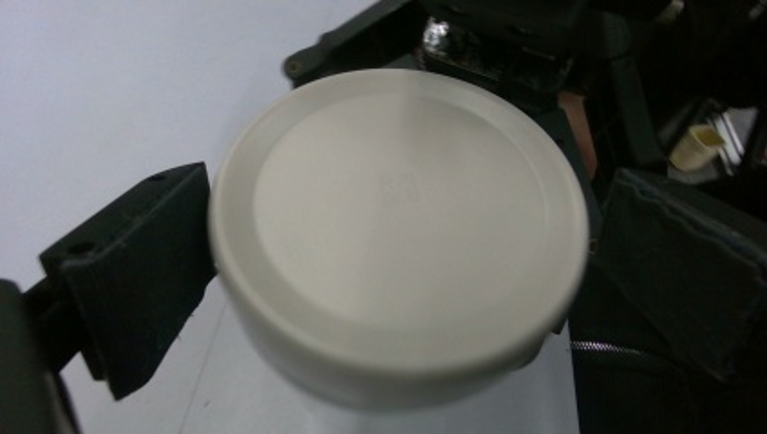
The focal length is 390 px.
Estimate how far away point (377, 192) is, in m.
0.080
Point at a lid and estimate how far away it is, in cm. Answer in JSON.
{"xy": [398, 210], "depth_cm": 7.8}
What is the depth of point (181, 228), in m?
0.074
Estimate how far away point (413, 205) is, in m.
0.079
